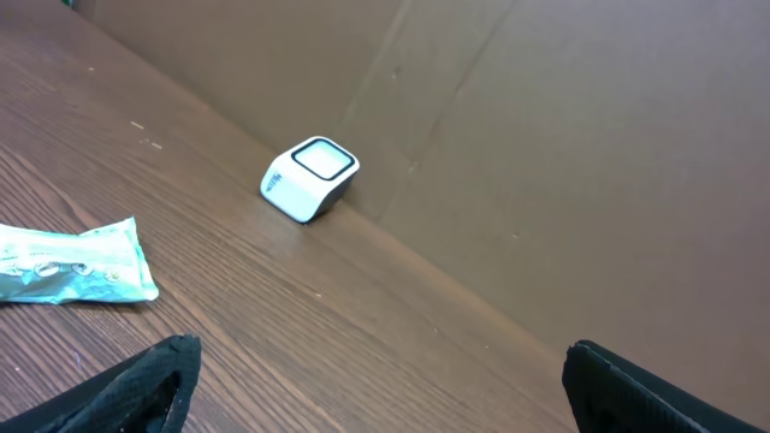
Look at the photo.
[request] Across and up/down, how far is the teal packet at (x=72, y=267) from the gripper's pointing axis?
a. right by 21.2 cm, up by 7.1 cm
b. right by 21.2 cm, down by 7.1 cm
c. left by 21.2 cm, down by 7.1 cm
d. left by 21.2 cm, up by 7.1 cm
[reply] c. left by 21.2 cm, down by 7.1 cm
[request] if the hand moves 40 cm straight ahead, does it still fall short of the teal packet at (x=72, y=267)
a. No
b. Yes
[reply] a. No
